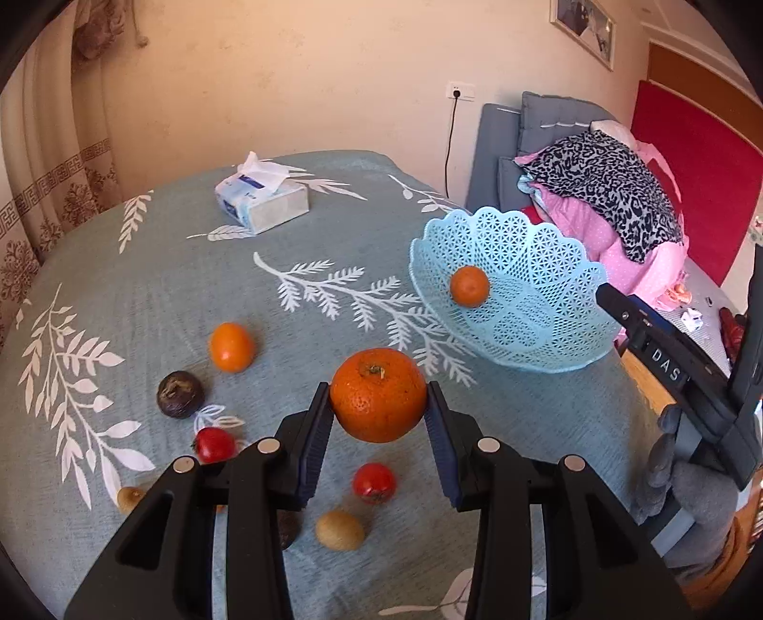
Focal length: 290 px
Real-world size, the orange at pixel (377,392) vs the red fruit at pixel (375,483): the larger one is the orange.
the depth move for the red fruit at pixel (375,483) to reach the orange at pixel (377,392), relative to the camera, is closer
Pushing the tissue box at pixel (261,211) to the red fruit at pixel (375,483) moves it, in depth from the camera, closer
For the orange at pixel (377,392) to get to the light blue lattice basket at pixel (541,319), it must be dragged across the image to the right.
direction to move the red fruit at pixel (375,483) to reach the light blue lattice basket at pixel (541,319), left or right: right
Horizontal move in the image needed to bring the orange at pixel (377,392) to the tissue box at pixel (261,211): left.
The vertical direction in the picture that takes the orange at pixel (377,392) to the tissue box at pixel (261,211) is up.
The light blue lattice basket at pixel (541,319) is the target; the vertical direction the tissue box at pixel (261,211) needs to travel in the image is down.
